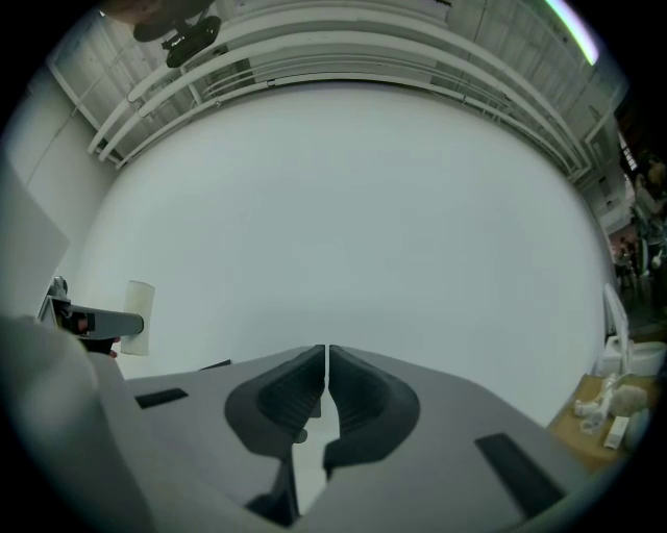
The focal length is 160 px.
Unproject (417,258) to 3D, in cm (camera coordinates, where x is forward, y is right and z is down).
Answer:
(29.8, 16.9, -1.5)

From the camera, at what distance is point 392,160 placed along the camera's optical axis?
39.8 centimetres

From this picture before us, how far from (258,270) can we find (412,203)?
0.38 metres

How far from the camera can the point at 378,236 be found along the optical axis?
1.033 ft

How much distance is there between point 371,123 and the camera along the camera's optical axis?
1.584ft

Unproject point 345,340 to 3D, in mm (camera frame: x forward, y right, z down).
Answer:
(252, 19, 128)

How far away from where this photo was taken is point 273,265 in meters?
0.30

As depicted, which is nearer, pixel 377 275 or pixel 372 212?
pixel 377 275

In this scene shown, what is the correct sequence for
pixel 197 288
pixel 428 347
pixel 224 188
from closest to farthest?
pixel 428 347
pixel 197 288
pixel 224 188

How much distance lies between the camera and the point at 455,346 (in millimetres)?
240

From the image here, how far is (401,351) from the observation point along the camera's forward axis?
0.799 ft

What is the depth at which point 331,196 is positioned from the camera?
35.3cm

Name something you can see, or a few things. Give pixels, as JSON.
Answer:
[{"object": "tube", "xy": [140, 296]}]

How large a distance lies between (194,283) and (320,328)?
310 millimetres

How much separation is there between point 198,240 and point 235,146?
1.423ft

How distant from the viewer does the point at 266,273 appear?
0.965 feet

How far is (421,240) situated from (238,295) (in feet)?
1.30

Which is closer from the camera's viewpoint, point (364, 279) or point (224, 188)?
point (364, 279)
